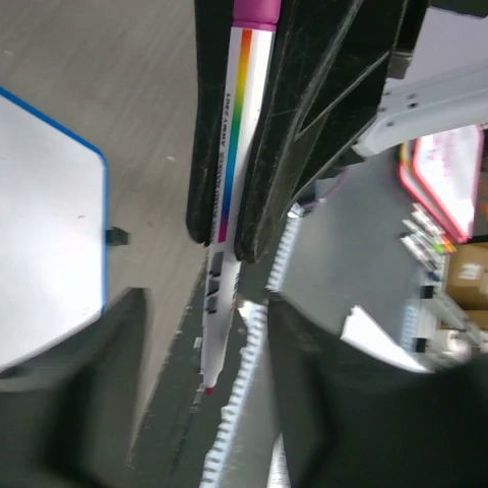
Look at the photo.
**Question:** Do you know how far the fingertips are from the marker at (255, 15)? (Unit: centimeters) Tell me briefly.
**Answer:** The gap from the gripper tips to the marker at (255, 15) is around 9.2 centimetres.

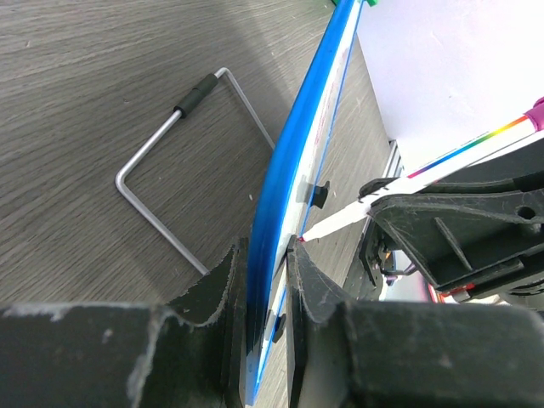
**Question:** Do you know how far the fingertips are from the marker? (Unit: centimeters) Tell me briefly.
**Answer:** The gap from the gripper tips to the marker is around 12.6 centimetres.

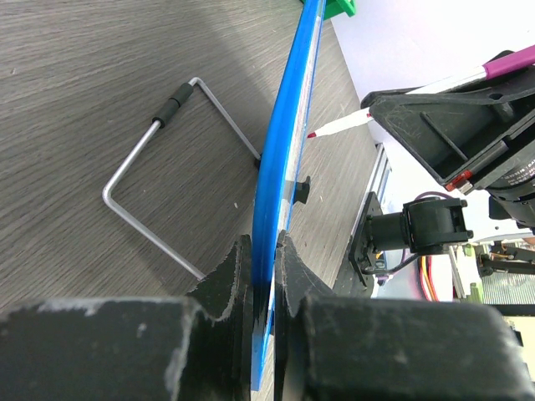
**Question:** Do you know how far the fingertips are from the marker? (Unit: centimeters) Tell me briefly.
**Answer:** The gap from the gripper tips to the marker is around 21.8 centimetres.

